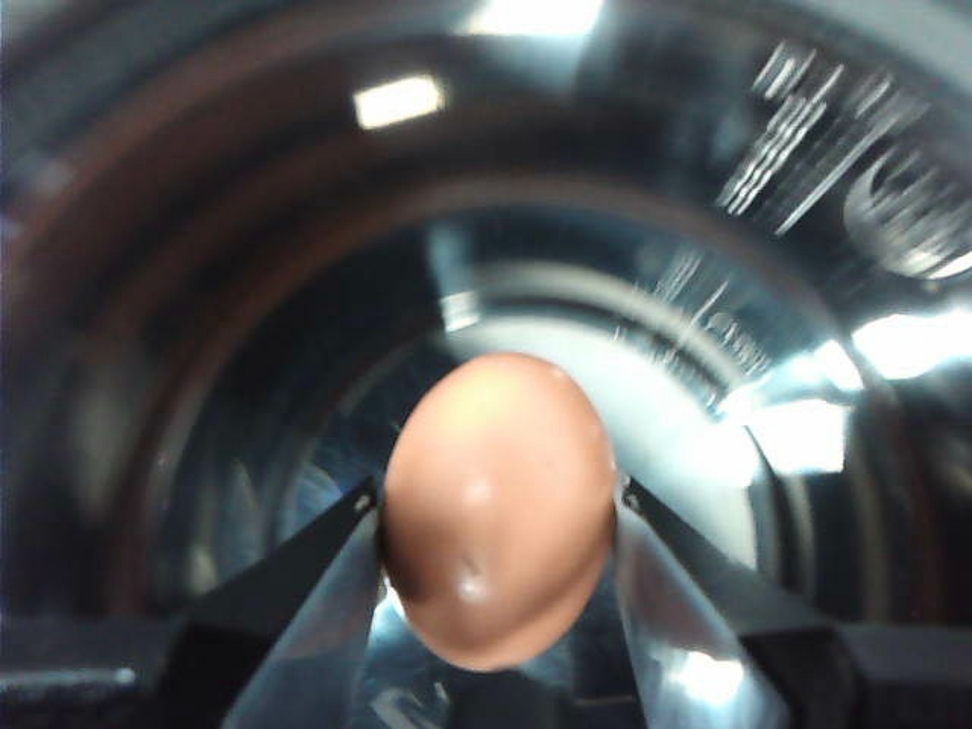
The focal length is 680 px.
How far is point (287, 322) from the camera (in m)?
0.191
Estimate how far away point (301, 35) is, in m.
0.137
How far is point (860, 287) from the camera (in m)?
0.154
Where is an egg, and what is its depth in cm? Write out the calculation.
Pixel: (497, 509)
Opposite edges: (492, 669), (504, 352)
Apparent span = sqrt((504 - 492)^2 + (669 - 352)^2) = 317 px
Physical span: about 5.4 cm
Distance from the camera = focal length * physical span / apparent span = 680 * 5.4 / 317 = 11.6 cm
